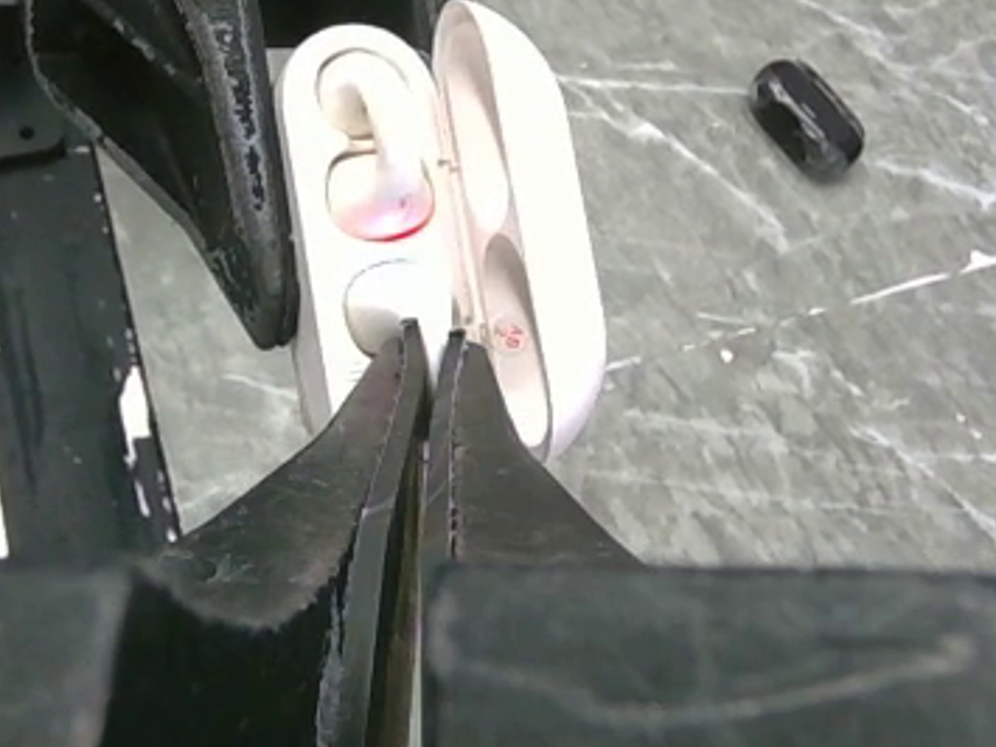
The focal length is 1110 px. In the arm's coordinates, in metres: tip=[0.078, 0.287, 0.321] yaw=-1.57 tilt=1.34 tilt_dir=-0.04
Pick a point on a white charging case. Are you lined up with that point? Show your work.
White charging case: at (498, 268)
Spot straight below the gripper: (309, 637)
Error right in the picture ≈ 0.008 m
Error up in the picture ≈ 0.013 m
Picture right, in the arm's axes = (cos(yaw), sin(yaw)) = (cos(-1.57), sin(-1.57)) = (0.001, -1.000)
Picture up, in the arm's axes = (-sin(yaw), cos(yaw)) = (1.000, 0.001)
Move = error right × picture right + error up × picture up = 0.008 × (0.001, -1.000) + 0.013 × (1.000, 0.001) = (0.013, -0.008) m
New position = tip + move = (0.078, 0.287) + (0.013, -0.008) = (0.091, 0.279) m
Length of the move = √(0.013² + (-0.008)²) = 0.015 m
Lined up (within 0.02 m)? 0.015 < 0.02, so yes
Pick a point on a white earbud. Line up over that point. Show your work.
White earbud: at (380, 195)
Spot straight below the gripper: (309, 637)
Error right in the picture ≈ -0.008 m (measured in the arm's xy plane; from this camera angle, the point appears right of the landing spot)
Error up in the picture ≈ 0.023 m
Picture right, in the arm's axes = (cos(yaw), sin(yaw)) = (cos(-1.57), sin(-1.57)) = (0.001, -1.000)
Picture up, in the arm's axes = (-sin(yaw), cos(yaw)) = (1.000, 0.001)
Move = error right × picture right + error up × picture up = -0.008 × (0.001, -1.000) + 0.023 × (1.000, 0.001) = (0.023, 0.008) m
New position = tip + move = (0.078, 0.287) + (0.023, 0.008) = (0.101, 0.295) m
Length of the move = √(0.023² + 0.008²) = 0.024 m
Lined up already (within 0.02 m)? 0.024 ≥ 0.02, so no
